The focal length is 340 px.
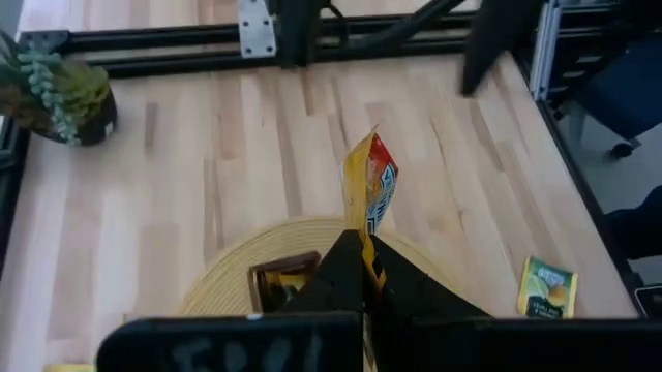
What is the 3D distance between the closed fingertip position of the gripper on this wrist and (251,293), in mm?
245

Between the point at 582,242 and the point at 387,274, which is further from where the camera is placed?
the point at 582,242

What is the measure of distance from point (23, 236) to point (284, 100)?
1.163 feet

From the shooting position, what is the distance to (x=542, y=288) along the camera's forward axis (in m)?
0.404

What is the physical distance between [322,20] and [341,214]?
32.0 cm

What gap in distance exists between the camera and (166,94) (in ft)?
1.548

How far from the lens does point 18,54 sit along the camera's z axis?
347mm

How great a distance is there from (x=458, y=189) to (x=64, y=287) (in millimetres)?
485

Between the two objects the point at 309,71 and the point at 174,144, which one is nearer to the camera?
the point at 174,144

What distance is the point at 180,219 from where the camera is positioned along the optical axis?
404 millimetres

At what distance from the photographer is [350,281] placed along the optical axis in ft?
0.237

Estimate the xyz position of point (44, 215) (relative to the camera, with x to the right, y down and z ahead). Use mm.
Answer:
(-341, 31, 391)

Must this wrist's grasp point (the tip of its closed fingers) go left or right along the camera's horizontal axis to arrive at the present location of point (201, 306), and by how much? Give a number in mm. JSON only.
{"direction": "left", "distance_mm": 156}

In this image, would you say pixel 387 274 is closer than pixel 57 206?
Yes

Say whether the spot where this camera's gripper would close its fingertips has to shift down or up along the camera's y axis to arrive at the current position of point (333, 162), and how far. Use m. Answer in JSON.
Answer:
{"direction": "up", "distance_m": 0.055}

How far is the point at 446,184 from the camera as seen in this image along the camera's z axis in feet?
1.493

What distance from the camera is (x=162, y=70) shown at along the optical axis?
48.0 centimetres

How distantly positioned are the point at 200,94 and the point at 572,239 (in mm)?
547

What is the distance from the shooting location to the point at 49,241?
381 mm

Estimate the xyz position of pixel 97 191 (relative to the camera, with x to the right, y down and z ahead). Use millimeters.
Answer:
(-291, 3, 408)

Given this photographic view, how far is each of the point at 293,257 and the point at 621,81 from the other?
139.6cm

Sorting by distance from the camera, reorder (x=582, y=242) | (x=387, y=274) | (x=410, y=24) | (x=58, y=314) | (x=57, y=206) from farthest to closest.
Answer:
(x=410, y=24)
(x=582, y=242)
(x=57, y=206)
(x=58, y=314)
(x=387, y=274)

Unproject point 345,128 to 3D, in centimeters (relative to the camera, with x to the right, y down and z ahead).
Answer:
(1.7, -8.6, 47.6)

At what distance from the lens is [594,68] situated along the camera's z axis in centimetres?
63.3

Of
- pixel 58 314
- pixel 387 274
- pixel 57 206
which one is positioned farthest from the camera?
pixel 57 206

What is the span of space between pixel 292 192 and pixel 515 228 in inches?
11.66

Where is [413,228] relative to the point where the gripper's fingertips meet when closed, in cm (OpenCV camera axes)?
(9.1, 3.2, 31.6)
